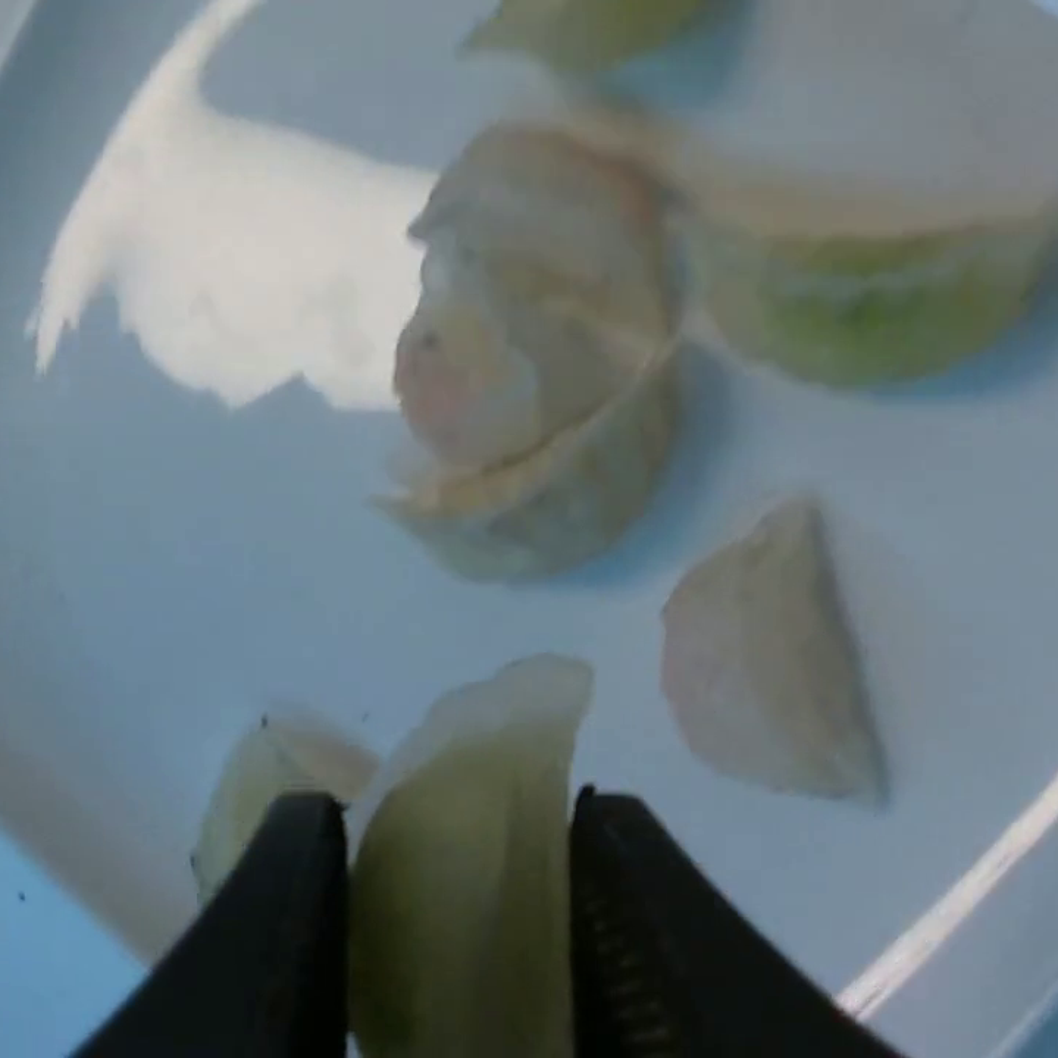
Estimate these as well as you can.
To fit around the whitish dumpling at 760,670, the fingers should spread 0.030 m.
The photo places the whitish dumpling at 760,670 at a depth of 0.209 m.
From the lens, the glossy square plate is about 0.266 m away.
